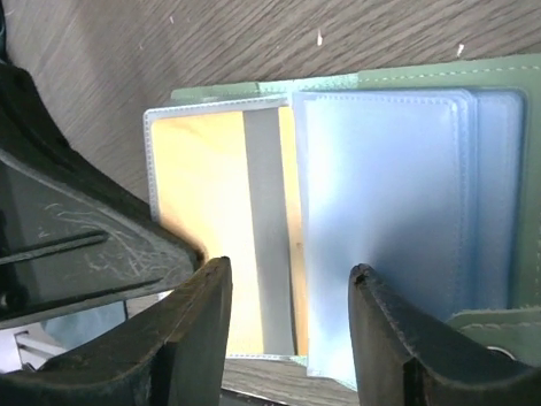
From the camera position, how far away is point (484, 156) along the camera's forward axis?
109 millimetres

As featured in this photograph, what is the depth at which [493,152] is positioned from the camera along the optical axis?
0.108 meters

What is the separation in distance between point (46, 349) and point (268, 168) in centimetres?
50.1

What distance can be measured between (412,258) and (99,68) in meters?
0.238

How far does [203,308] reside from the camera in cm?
10.8

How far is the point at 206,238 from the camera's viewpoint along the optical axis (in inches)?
6.91

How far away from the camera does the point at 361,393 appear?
0.121 metres

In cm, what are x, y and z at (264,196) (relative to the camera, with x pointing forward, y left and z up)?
(16.6, 0.2, 0.2)

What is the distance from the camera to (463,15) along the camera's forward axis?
0.116m

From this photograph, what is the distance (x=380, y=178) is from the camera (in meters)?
0.129

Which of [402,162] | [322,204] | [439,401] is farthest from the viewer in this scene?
[322,204]

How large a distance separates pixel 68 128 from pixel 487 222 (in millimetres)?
320

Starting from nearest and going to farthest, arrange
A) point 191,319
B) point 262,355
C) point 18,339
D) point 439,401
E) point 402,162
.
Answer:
point 439,401
point 191,319
point 402,162
point 262,355
point 18,339

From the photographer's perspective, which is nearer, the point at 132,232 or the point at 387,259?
the point at 387,259

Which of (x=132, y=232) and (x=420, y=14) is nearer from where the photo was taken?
(x=420, y=14)

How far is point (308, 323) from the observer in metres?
0.165

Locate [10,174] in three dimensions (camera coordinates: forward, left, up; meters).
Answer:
(0.184, 0.093, 0.010)

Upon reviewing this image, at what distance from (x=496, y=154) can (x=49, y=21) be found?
335 millimetres

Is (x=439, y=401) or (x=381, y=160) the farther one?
(x=381, y=160)

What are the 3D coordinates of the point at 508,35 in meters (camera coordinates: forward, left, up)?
(0.108, -0.053, 0.037)

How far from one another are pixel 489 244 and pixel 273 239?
2.93 inches

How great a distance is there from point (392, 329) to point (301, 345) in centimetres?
8.4

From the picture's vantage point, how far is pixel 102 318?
1.192ft
